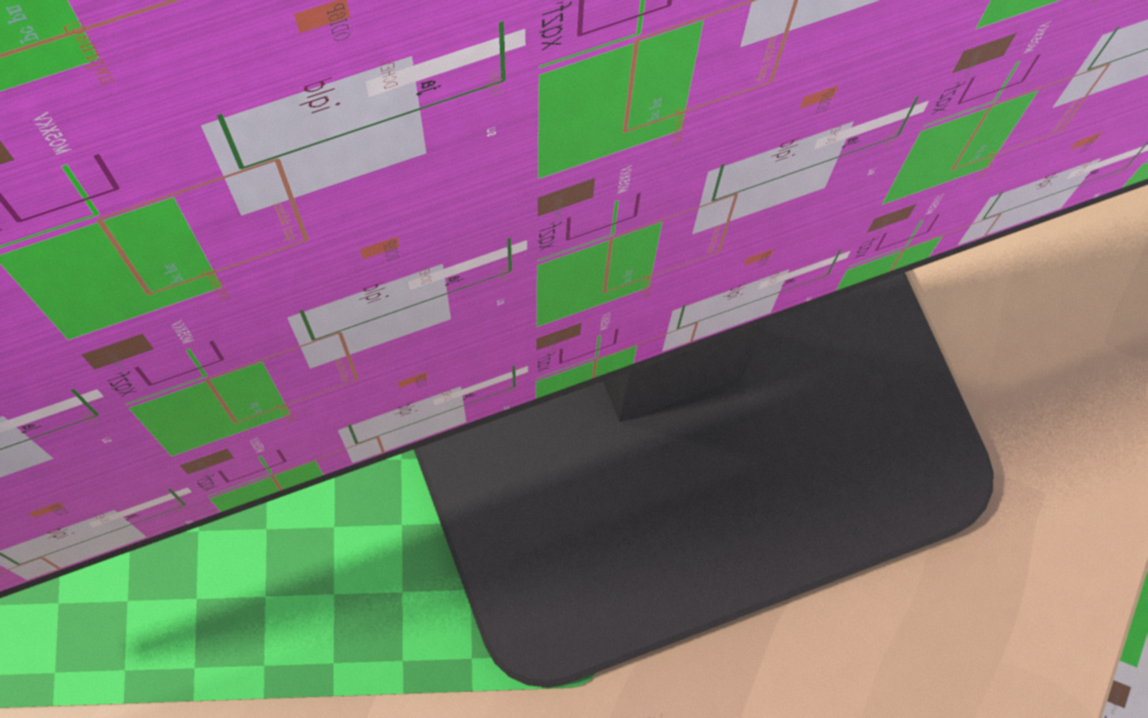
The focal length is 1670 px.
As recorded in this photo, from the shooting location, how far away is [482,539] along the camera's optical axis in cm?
66.8

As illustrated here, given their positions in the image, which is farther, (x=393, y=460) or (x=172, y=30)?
(x=393, y=460)

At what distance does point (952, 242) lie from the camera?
0.57 meters

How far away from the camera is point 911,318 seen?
2.294 ft

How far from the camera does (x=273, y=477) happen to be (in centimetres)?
53.0

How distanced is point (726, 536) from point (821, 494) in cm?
4.3

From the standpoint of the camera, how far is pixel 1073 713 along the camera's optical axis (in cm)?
66.6

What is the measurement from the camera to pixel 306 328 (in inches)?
16.32

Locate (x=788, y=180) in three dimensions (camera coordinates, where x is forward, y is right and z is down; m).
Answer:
(0.445, 0.057, -0.047)

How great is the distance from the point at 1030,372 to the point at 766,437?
0.394ft

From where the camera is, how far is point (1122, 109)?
498 mm

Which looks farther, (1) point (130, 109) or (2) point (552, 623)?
(2) point (552, 623)

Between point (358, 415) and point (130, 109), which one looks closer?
point (130, 109)

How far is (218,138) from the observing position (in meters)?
0.30

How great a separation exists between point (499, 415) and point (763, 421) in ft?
0.52

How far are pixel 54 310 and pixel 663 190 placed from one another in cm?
15.1

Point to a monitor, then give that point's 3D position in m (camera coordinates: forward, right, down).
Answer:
(523,257), at (0.424, -0.013, -0.026)

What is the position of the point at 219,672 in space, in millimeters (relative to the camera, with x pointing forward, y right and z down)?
(660, -140, 124)
